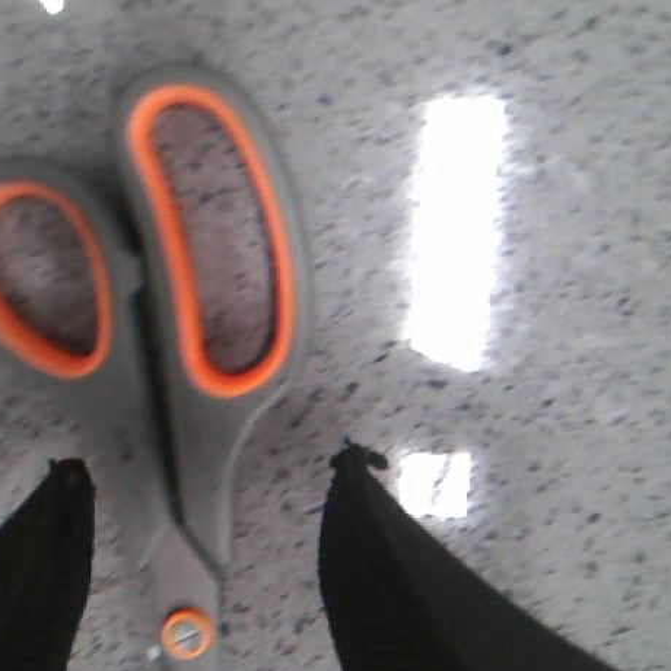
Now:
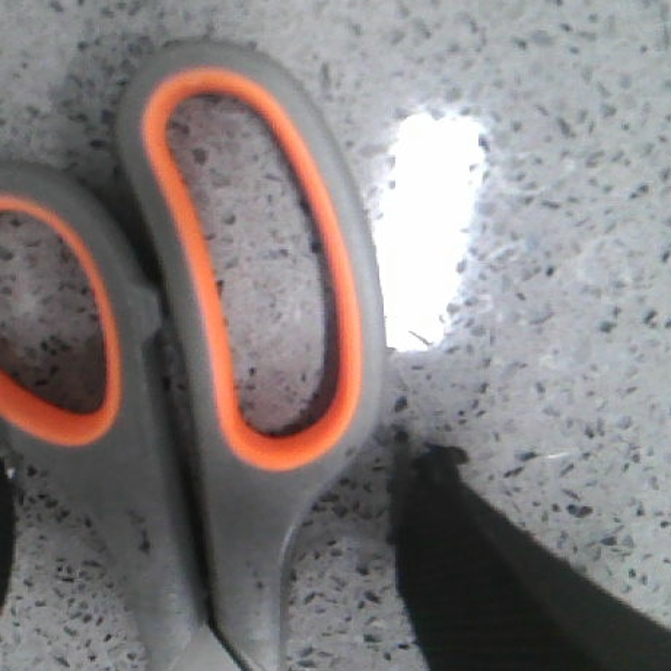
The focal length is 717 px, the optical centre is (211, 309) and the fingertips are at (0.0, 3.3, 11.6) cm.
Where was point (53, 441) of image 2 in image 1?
[58, 375]
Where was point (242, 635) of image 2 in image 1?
[200, 528]
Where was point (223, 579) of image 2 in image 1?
[187, 484]
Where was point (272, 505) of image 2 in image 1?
[223, 424]
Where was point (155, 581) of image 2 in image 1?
[133, 485]
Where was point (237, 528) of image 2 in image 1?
[197, 443]
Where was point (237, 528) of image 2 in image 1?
[197, 443]
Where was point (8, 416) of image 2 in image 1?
[25, 357]
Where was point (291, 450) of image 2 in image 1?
[238, 381]
